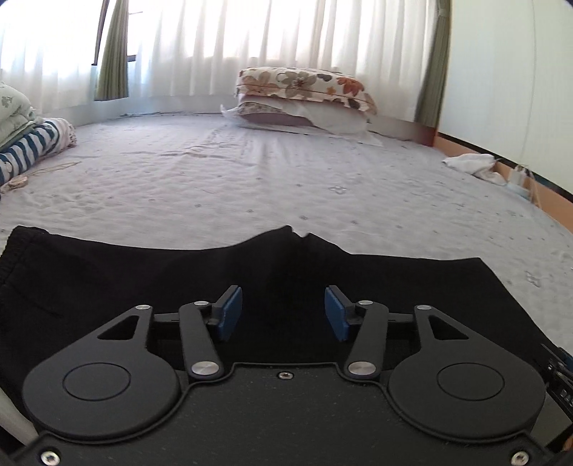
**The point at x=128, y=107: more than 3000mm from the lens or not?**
No

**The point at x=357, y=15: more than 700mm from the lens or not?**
Yes

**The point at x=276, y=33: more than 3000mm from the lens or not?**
No

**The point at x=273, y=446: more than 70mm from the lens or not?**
No

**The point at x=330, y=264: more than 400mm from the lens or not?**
No

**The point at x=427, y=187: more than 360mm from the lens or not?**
Yes

